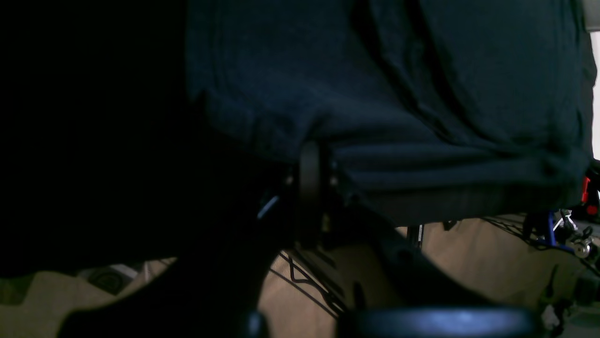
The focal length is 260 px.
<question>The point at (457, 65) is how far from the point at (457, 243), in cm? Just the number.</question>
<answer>148.7</answer>
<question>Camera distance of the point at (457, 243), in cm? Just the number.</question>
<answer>145.4</answer>
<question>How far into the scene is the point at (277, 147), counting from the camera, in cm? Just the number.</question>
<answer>15.4</answer>
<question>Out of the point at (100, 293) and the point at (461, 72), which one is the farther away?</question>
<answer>point at (100, 293)</answer>
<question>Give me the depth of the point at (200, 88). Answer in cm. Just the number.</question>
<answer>15.1</answer>
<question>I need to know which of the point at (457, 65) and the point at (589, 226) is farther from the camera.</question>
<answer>point at (589, 226)</answer>
